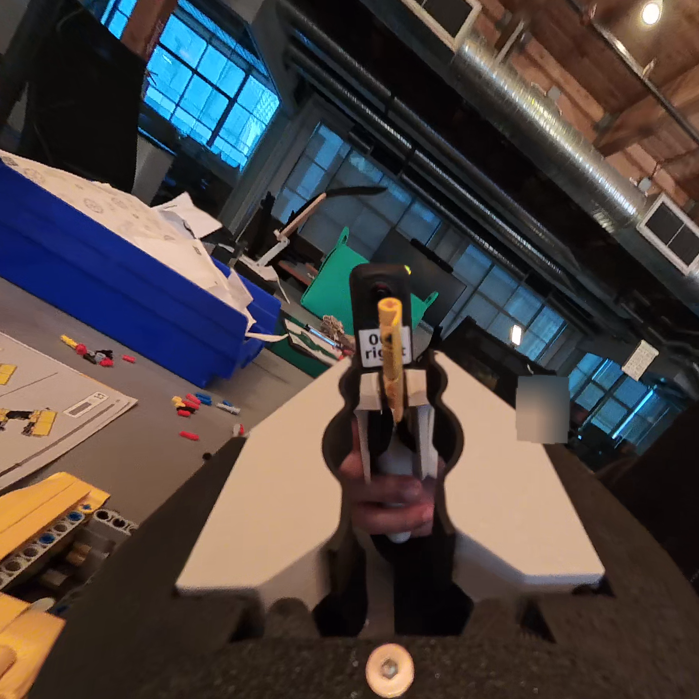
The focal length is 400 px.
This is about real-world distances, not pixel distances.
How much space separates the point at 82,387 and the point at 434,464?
0.306 metres

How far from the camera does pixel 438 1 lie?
301.4 centimetres

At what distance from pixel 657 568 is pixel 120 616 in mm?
84

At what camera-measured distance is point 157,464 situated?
12.55 inches

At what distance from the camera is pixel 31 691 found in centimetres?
5.2

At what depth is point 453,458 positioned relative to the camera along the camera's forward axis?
0.094m

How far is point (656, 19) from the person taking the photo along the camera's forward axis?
2545 millimetres

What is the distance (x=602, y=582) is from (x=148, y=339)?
0.478 meters

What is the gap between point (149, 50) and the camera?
391.8 cm

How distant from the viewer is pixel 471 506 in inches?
2.79

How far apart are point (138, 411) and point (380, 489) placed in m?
0.240

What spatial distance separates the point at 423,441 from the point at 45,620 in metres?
0.151

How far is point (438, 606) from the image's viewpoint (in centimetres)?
30.1

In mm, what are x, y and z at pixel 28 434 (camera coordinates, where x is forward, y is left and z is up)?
(281, 203, -59)

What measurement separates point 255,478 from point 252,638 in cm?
3.0

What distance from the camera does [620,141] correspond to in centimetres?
330.7

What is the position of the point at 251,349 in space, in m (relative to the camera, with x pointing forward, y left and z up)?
(0.536, 0.120, -0.007)

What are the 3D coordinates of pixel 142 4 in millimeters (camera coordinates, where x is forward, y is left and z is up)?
(3753, 1576, 2671)
